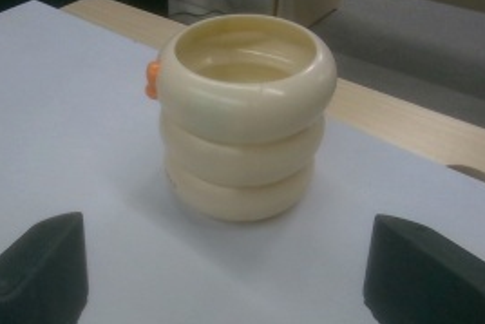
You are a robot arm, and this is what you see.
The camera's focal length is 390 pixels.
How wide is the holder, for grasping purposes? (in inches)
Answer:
3.6 in
